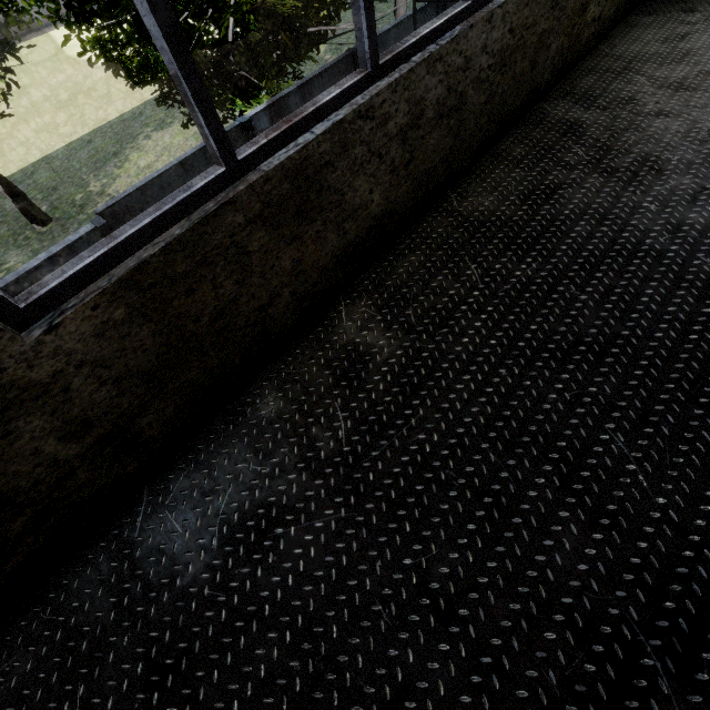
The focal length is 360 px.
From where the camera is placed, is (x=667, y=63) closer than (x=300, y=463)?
No

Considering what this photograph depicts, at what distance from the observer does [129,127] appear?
17656 millimetres

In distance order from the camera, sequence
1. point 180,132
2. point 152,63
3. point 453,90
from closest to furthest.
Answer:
point 453,90
point 152,63
point 180,132

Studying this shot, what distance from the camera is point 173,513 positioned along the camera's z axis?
168 centimetres

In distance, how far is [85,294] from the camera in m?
1.22

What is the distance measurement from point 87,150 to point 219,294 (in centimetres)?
2174

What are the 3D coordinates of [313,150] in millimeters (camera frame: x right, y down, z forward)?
(-187, -922, 1599)

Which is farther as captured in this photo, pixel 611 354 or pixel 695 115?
pixel 695 115

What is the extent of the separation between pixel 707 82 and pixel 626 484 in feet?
11.7

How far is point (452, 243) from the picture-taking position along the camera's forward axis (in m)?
2.37

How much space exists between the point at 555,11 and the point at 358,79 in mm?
2145

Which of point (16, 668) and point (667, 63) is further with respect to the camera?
point (667, 63)

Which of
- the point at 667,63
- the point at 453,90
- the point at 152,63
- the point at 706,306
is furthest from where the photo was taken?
the point at 152,63

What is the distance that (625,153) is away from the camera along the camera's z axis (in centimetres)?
257

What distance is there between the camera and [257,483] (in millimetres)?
1687

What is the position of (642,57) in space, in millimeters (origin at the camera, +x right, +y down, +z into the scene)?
(2680, -2773, 3305)

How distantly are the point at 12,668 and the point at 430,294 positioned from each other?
257cm

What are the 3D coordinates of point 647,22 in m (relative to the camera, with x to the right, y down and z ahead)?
(3.04, -3.45, 3.69)

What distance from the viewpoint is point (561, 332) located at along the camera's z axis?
1.85 metres

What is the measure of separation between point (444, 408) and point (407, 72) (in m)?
1.71

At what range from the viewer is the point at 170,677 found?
1329 millimetres

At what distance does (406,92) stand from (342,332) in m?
1.32

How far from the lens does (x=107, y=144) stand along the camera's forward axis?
55.3ft
